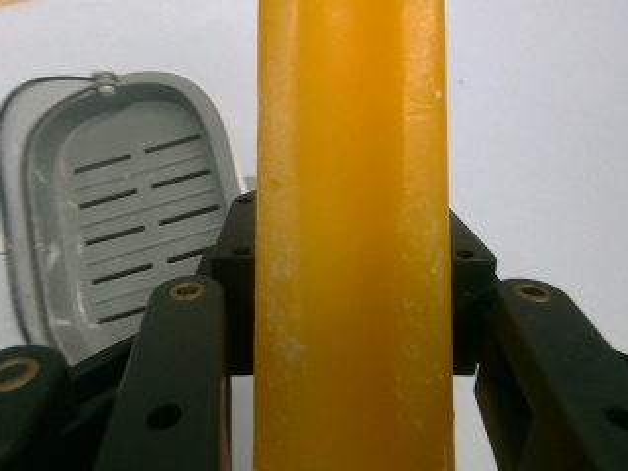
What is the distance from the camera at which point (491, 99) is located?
0.940 feet

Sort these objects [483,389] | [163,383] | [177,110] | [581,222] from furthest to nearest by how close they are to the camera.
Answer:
[581,222] > [177,110] > [483,389] > [163,383]

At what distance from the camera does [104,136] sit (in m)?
0.18

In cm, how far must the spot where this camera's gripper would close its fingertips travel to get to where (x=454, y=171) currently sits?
17.8

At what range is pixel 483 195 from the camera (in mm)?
263

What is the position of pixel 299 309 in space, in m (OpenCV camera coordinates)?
(-0.002, 0.012, 0.072)

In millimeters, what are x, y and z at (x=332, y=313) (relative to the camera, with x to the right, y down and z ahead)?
(3, 13, 71)

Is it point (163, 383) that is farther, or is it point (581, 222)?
point (581, 222)

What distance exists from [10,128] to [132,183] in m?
0.05

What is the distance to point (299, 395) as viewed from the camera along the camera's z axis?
71mm

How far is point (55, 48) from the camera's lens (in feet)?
0.72

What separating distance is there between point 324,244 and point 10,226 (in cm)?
14.7

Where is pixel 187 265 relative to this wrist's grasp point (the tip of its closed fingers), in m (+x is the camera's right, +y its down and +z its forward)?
(-0.054, 0.017, 0.062)

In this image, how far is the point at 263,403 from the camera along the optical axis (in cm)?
7.3

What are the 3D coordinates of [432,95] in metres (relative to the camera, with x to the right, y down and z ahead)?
(0.021, -0.024, 0.074)

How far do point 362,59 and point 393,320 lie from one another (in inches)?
1.75

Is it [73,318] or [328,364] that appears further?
[73,318]

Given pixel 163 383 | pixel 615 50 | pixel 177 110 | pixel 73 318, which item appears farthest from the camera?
pixel 615 50

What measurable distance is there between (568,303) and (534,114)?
26.0 centimetres

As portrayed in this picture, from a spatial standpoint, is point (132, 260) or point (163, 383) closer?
point (163, 383)

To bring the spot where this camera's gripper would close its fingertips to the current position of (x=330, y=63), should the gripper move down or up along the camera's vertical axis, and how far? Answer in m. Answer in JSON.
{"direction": "up", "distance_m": 0.025}

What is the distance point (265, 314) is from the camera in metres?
0.07

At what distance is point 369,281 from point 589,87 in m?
0.33

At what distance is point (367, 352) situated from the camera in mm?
71

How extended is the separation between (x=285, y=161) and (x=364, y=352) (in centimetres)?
3.5

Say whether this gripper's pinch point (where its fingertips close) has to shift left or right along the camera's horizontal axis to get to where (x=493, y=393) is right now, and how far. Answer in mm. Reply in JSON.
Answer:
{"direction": "right", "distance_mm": 29}

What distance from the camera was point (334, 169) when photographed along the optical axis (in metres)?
0.07
